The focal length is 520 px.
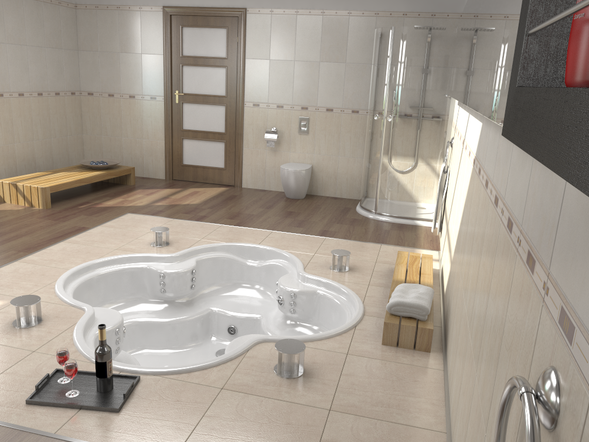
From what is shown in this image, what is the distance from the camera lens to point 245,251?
4352 millimetres

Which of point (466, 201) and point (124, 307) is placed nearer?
point (466, 201)

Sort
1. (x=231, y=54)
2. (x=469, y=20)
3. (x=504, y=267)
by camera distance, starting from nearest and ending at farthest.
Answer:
(x=504, y=267)
(x=469, y=20)
(x=231, y=54)

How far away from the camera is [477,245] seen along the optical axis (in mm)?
2002

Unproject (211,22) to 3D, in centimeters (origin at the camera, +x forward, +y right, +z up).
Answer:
(621, -99, 237)

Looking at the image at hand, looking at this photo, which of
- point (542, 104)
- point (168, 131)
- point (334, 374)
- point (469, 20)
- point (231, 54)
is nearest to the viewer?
point (542, 104)

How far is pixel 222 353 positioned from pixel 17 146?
3.77 metres

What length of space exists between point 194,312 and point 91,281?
78 centimetres

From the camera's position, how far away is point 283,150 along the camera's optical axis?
251 inches

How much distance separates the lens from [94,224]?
4.73 metres

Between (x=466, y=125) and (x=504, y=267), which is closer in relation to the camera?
(x=504, y=267)

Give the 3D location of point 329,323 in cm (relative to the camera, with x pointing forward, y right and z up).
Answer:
(361, 24, -71)

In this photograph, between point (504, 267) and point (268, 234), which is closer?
point (504, 267)

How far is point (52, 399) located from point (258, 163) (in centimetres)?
456

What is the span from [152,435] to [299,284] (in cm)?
184

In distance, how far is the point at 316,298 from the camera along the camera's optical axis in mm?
3652

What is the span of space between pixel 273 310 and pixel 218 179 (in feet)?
9.85

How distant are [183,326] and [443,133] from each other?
3.03m

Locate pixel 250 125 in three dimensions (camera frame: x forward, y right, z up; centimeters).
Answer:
(639, -54, 117)

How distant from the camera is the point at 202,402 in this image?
2261 millimetres

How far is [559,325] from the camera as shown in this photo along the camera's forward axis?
830 millimetres

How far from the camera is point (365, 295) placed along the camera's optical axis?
3.49m

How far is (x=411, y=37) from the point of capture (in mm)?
4892
